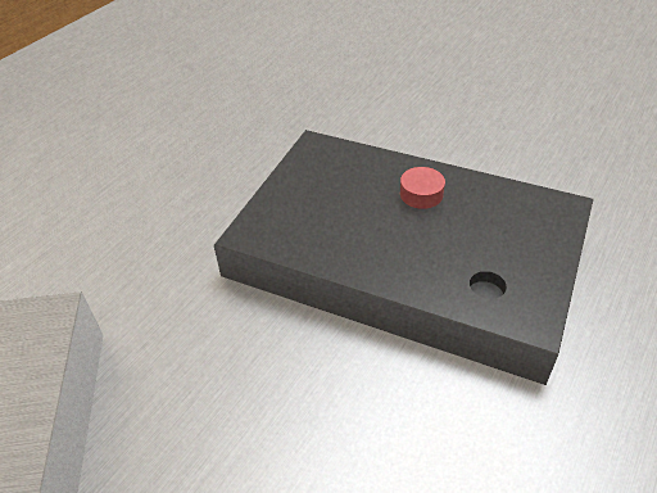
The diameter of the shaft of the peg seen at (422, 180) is 24 mm.
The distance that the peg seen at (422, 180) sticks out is 10 mm.
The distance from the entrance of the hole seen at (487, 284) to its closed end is 8 mm.
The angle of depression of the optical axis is 46°.
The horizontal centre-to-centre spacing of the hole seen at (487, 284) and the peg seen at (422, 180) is 72 mm.
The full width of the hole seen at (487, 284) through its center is 18 mm.
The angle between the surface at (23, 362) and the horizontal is 0°.
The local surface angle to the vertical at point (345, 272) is 90°.
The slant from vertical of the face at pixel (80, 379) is 0°.
